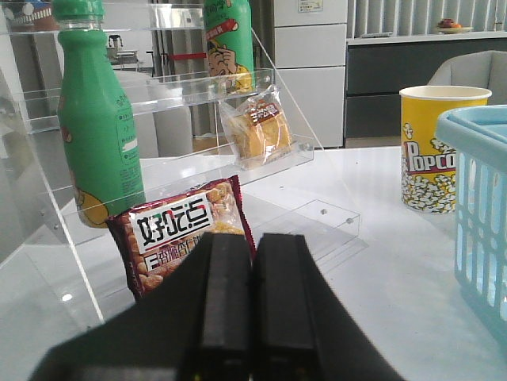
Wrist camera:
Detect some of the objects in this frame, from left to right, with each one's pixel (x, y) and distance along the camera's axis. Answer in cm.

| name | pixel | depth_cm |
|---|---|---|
| green bottle | [98, 131] | 35.0 |
| red snack package | [152, 239] | 35.3 |
| green bottle | [227, 23] | 51.2 |
| packaged bread | [258, 131] | 50.4 |
| yellow popcorn bucket | [428, 163] | 56.6 |
| blue plastic basket | [478, 134] | 31.0 |
| gray chair | [486, 69] | 158.6 |

